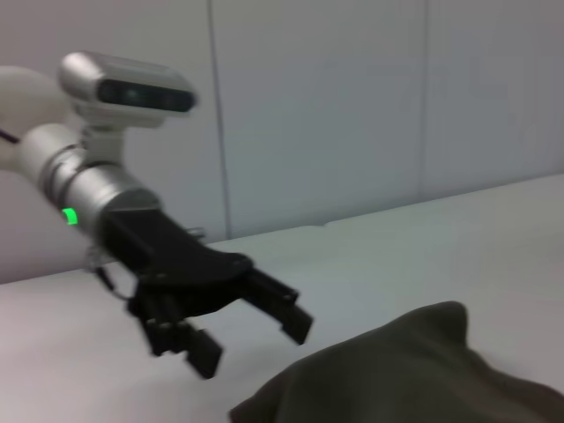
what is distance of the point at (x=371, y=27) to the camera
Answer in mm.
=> 888 millimetres.
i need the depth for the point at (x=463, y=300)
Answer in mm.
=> 613 millimetres.
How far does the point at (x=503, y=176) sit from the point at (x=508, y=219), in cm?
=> 23.9 centimetres.
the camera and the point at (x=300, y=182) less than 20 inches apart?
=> No.
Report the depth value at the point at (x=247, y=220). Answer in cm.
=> 89.9 centimetres.
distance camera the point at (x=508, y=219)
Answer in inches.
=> 34.7 inches.
